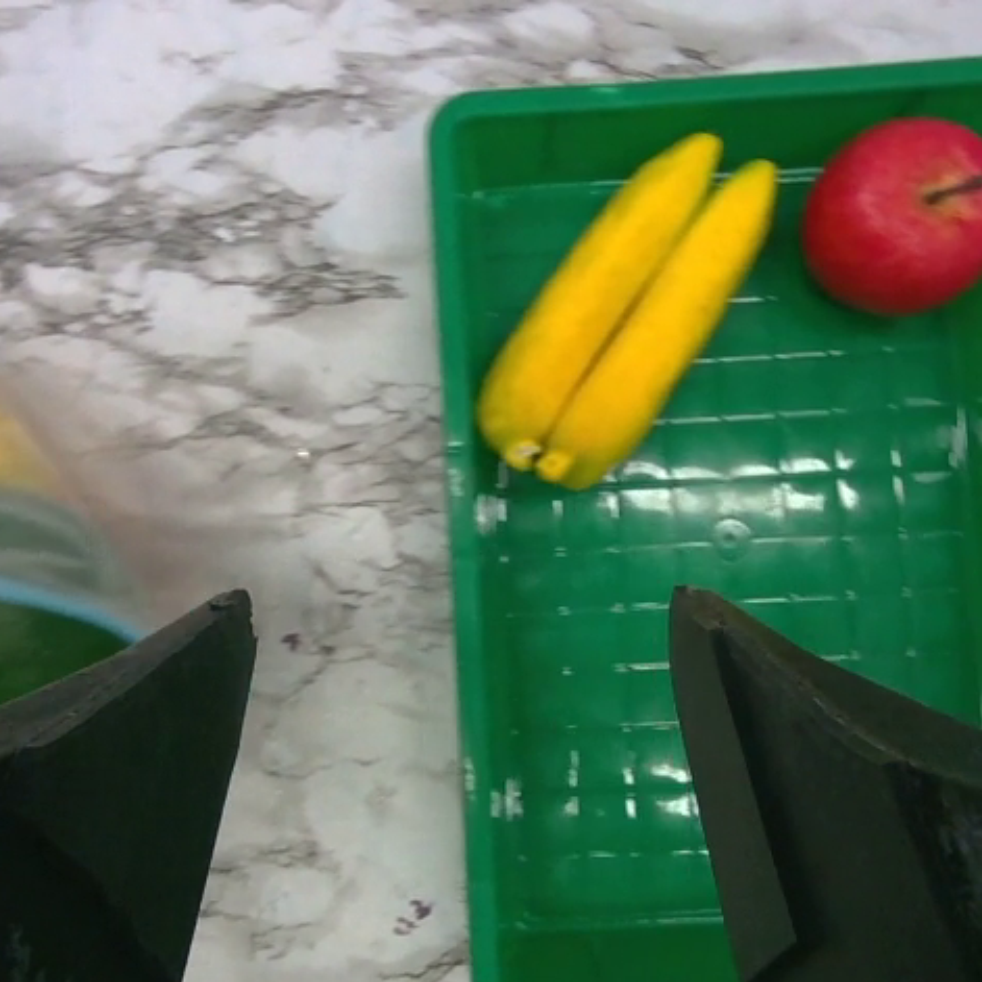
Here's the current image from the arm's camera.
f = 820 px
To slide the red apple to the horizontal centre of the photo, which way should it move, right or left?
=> left
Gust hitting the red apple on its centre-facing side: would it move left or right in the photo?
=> right
